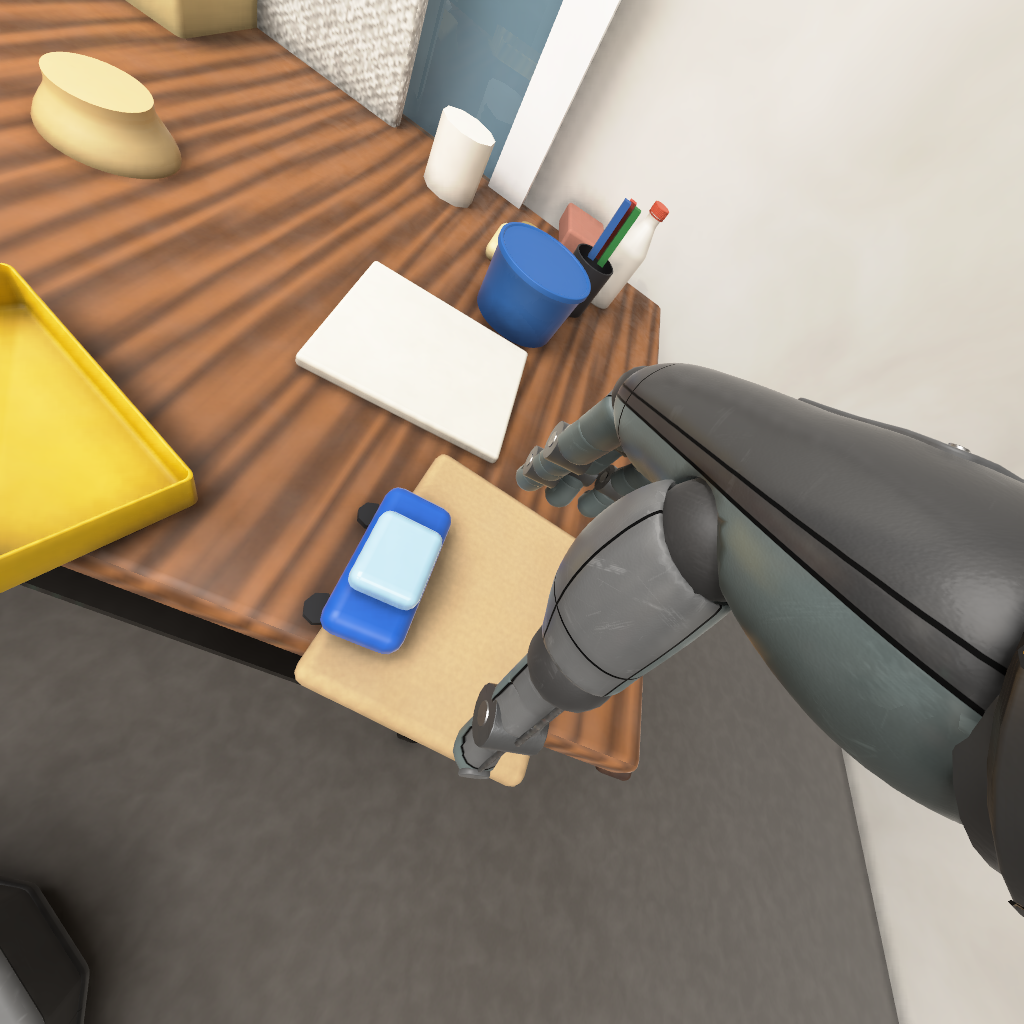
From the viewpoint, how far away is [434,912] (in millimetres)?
928

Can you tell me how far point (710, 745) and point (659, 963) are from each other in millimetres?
612

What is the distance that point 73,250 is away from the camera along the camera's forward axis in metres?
0.424

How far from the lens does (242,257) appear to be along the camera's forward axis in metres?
0.520

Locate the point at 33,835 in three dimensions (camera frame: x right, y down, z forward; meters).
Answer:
(-0.817, 0.552, 0.724)

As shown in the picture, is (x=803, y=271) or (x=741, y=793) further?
(x=741, y=793)

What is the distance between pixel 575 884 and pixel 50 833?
1.097m

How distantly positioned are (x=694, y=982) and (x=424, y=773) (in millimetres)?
914

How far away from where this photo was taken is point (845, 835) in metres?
1.595

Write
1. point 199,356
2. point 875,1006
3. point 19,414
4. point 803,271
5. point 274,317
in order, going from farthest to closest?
point 875,1006 → point 803,271 → point 274,317 → point 199,356 → point 19,414

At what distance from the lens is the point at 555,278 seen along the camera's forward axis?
64.6cm

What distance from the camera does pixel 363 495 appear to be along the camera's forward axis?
0.452 m

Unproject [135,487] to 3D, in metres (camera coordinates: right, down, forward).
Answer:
(-0.313, -0.020, 0.353)

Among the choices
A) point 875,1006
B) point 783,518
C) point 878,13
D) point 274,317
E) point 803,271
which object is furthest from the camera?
point 875,1006

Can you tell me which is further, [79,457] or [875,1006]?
[875,1006]

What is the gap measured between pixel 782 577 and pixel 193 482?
1.359 ft

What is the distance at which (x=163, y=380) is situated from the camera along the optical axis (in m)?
0.408

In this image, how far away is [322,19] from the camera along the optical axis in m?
0.747

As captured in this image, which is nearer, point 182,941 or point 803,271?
point 182,941

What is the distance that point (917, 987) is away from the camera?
4.401 ft

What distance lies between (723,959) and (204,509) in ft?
5.599

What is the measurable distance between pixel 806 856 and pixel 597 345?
1.851 meters

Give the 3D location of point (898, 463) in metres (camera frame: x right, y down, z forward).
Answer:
(0.056, -0.007, 0.061)
